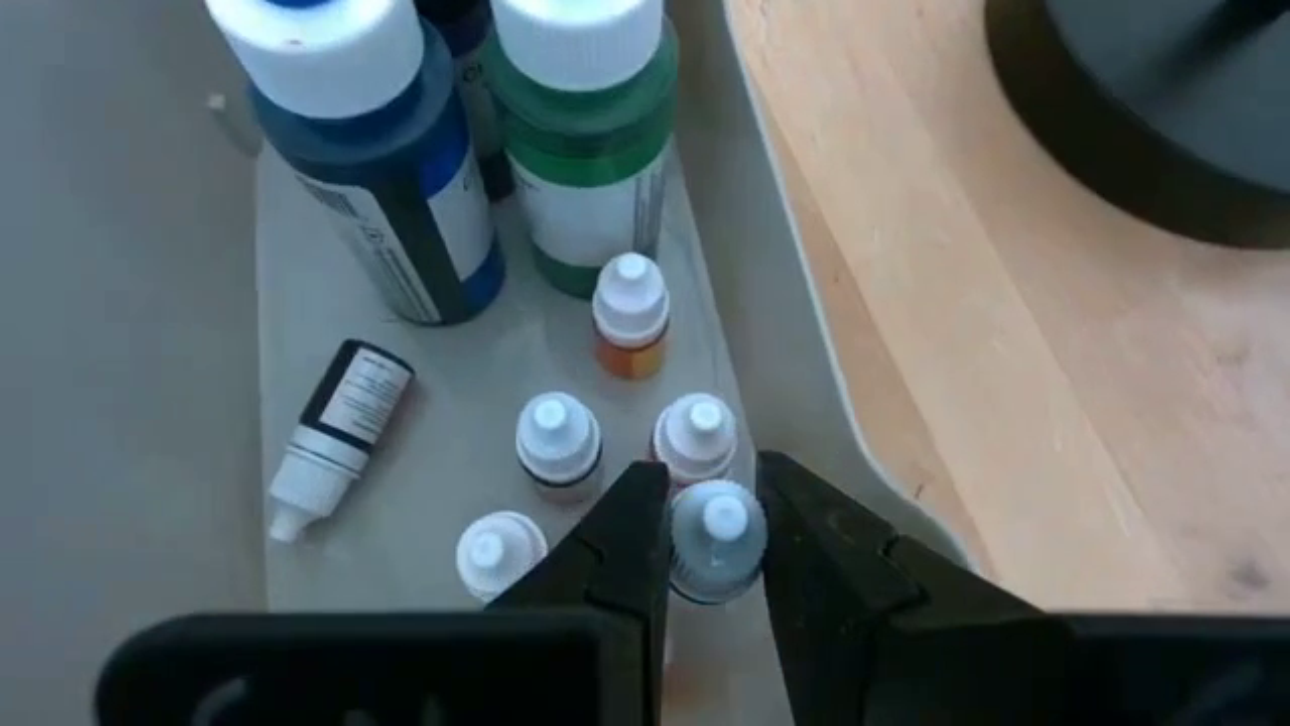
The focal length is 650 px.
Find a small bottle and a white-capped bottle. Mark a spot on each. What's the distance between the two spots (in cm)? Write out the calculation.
Small bottle: pixel (365, 382), depth ≈ 15.1 cm
White-capped bottle: pixel (504, 541), depth ≈ 12.3 cm
Difference in the image plane ≈ 4.8 cm
Depth difference = 15.1 − 12.3 = 2.8 cm
Straight-line distance = √(difference in the image plane² + depth difference²) = √(4.8² + 2.8²) = 5.6 cm
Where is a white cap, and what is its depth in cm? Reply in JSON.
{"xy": [329, 53], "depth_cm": 9.1}
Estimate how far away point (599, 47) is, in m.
0.10
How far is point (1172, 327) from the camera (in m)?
0.19
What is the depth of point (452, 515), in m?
0.16
